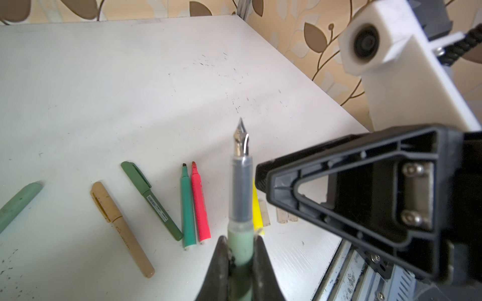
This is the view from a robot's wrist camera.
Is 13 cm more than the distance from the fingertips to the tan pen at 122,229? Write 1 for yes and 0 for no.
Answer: 0
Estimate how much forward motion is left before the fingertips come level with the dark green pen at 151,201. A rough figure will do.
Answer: 5 in
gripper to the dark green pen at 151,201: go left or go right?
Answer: left
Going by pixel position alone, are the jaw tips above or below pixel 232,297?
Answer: above
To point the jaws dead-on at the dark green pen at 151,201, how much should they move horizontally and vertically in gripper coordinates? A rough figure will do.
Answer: left 5 in, down 3 in
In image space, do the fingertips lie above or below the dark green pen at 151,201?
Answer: below
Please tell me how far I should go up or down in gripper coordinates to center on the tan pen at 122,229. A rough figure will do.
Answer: down 4 in
